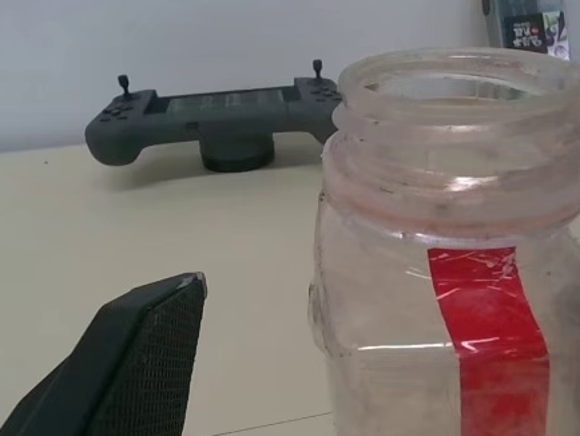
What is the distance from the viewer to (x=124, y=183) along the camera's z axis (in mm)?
455

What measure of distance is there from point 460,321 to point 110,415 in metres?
0.048

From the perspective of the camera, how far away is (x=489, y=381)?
0.071 metres

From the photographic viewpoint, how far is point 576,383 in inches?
2.86

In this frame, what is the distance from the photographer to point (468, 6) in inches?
21.67

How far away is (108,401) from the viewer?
0.209 feet

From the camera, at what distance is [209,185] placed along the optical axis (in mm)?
440

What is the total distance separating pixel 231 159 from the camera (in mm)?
452

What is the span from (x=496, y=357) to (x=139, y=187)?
40.6 cm

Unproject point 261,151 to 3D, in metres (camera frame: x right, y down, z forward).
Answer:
(-0.023, -0.055, 0.451)

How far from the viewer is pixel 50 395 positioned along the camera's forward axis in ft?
0.211

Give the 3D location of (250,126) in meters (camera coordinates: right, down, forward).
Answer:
(-0.030, -0.073, 0.430)

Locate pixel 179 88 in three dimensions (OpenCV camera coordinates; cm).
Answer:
(-10.8, -12.8, 54.4)

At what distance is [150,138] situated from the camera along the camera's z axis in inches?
16.73
